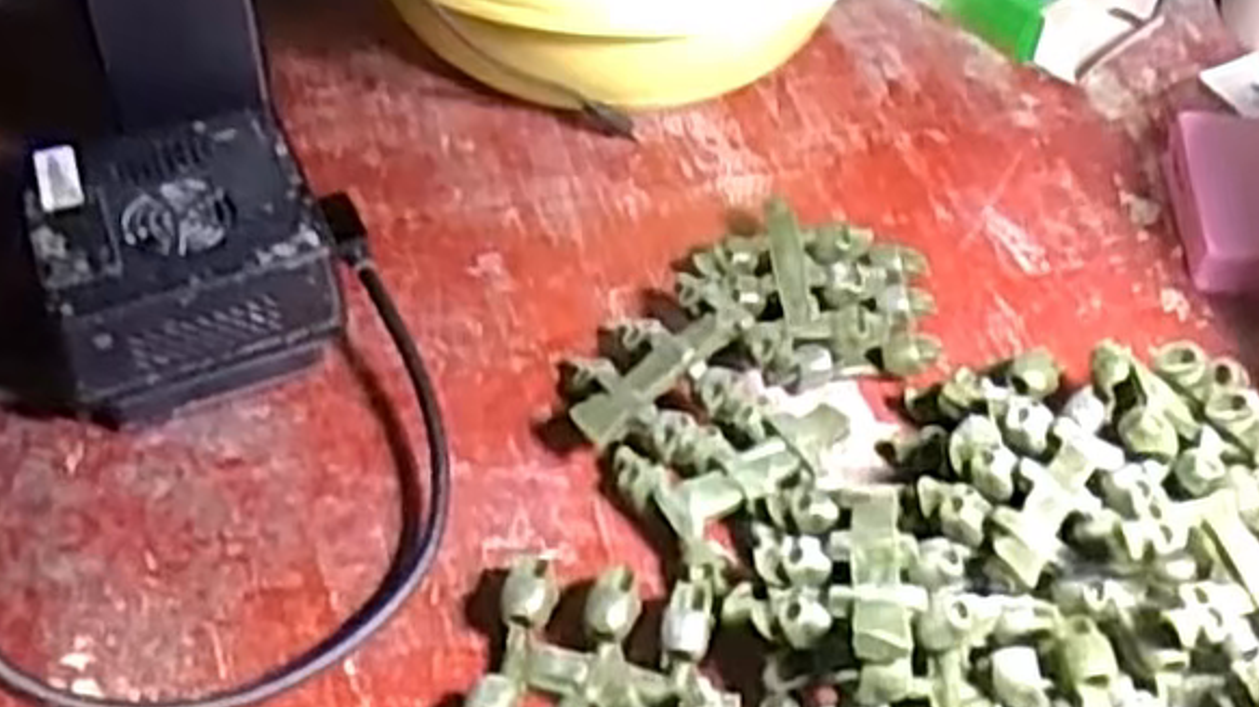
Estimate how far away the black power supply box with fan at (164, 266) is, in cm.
41.0
